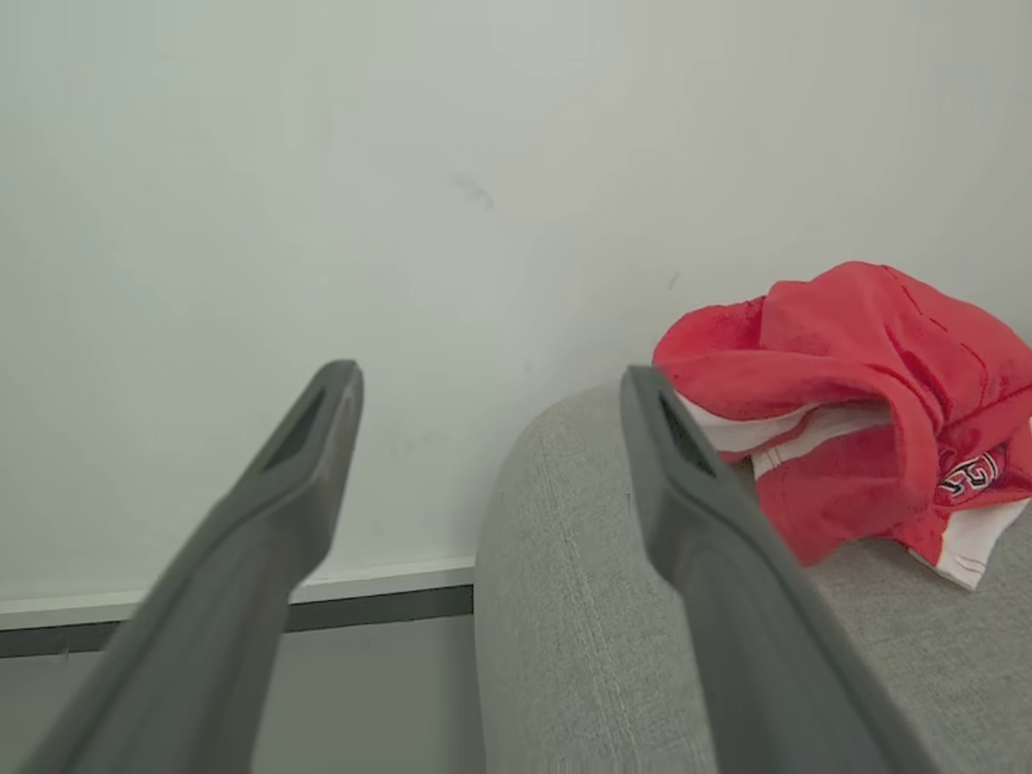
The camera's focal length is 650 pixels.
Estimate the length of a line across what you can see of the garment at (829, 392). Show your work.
True size ≈ 17.3 cm
Edges: (704, 308), (1014, 518)
Size in the image = sqrt((1014 - 704)^2 + (518 - 308)^2) = 374 px
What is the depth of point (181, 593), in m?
0.07
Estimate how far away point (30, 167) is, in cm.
45.4
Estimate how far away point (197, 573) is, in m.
0.07
